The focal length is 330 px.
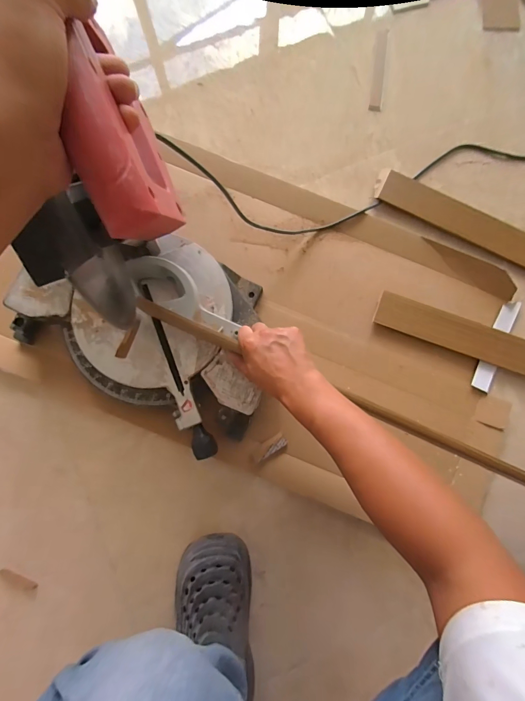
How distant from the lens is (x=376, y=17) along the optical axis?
701mm

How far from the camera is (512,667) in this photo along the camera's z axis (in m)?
0.208

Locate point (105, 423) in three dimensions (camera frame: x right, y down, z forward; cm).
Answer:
(-28.0, 12.9, 59.5)

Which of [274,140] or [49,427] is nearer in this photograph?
[49,427]

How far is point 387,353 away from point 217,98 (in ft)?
1.999

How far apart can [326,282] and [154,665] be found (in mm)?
575

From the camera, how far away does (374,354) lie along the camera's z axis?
0.622m

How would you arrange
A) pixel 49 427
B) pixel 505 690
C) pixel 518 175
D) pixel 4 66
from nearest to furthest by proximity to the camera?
1. pixel 4 66
2. pixel 505 690
3. pixel 49 427
4. pixel 518 175

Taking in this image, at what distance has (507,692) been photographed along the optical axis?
0.200 m

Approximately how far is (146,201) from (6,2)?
9.4 cm

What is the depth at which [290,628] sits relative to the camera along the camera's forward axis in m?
0.575

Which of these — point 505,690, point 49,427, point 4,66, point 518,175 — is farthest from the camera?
point 518,175

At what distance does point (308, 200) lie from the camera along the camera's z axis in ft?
2.156

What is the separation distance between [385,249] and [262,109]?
38.0 centimetres

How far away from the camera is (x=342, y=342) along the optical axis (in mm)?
630

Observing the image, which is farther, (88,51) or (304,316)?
(304,316)

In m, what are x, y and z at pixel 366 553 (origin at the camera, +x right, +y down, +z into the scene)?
(0.181, 0.352, 0.580)

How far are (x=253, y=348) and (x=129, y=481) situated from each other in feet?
1.155

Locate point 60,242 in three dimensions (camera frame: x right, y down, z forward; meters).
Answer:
(-0.153, -0.081, 0.253)

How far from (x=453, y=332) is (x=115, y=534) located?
27.57 inches

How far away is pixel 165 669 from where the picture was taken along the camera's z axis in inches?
8.64

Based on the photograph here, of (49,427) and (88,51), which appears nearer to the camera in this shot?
(88,51)

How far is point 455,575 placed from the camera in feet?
0.879
